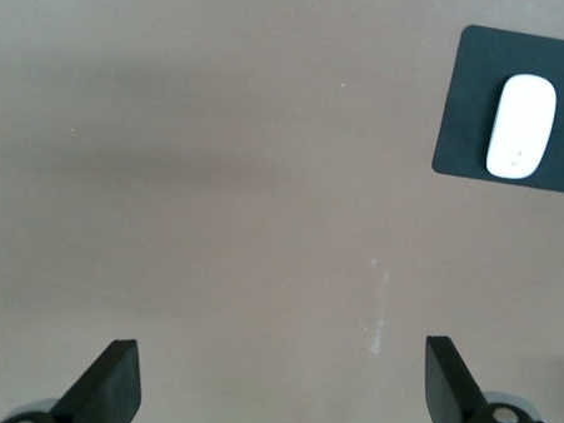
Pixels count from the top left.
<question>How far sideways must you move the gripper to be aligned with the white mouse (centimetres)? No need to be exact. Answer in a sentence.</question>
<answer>The arm's lateral step to align the jaws with the white mouse is 23 centimetres right.</answer>
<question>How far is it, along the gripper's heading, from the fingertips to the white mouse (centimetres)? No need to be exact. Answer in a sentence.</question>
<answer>Ignoring sideways offset, the white mouse is ahead of the fingertips along the tool axis by 34 centimetres.</answer>
